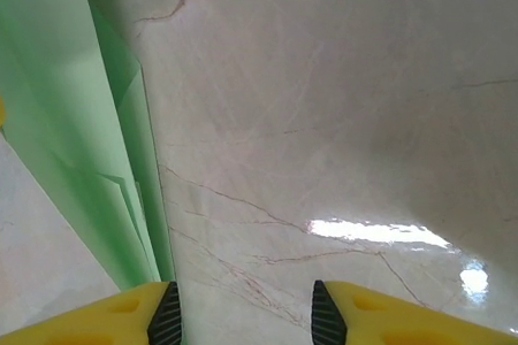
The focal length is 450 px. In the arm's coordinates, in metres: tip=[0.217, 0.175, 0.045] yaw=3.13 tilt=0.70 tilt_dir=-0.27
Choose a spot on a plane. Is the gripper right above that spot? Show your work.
Plane: pixel (59, 110)
Where the gripper would land: (333, 232)
Gap right in the picture ≈ -0.115 m
Gap up in the picture ≈ 0.019 m
Picture right, in the arm's axes = (cos(yaw), sin(yaw)) = (cos(3.13), sin(3.13)) = (-1.000, 0.012)
Picture up, in the arm's axes = (-sin(yaw), cos(yaw)) = (-0.012, -1.000)
Move = gap right × picture right + gap up × picture up = -0.115 × (-1.000, 0.012) + 0.019 × (-0.012, -1.000) = (0.115, -0.020) m
Target = tip + move = (0.217, 0.175) + (0.115, -0.020) = (0.332, 0.155) m
Distance to move = √(0.115² + (-0.020)²) = 0.117 m
Lined up (within 0.02 m)? 0.117 ≥ 0.02, so no
